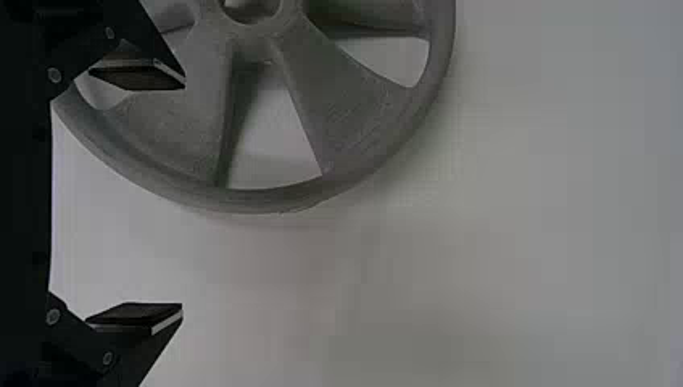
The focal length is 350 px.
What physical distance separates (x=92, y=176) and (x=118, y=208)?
0.031 metres

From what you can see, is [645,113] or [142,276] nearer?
[142,276]

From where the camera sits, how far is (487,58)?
29.9 cm

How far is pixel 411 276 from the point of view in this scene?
275mm

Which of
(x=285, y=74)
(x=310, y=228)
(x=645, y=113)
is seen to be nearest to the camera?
(x=285, y=74)

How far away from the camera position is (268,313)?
26.3 cm

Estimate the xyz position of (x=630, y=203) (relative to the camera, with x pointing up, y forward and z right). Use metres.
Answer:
(-0.006, 0.293, 0.245)

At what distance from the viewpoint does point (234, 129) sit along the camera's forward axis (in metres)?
0.271

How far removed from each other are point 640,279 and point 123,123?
1.384ft

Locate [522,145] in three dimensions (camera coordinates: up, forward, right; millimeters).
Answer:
(43, 292, 151)

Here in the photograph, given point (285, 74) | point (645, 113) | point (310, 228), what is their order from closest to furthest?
1. point (285, 74)
2. point (310, 228)
3. point (645, 113)

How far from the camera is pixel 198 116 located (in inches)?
9.70

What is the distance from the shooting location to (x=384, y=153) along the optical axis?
0.774ft

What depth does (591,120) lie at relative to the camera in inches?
11.75

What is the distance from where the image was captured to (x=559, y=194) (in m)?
0.290

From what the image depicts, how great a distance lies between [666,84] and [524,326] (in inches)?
9.86

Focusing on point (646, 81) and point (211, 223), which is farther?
point (646, 81)

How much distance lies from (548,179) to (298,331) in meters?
0.238

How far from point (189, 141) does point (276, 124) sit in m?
0.065

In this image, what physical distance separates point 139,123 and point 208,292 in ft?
0.432

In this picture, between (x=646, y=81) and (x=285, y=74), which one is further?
(x=646, y=81)

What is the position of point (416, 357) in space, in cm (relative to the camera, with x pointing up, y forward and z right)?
(-12.4, 26.9, 5.7)

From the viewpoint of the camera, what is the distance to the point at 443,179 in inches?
11.21
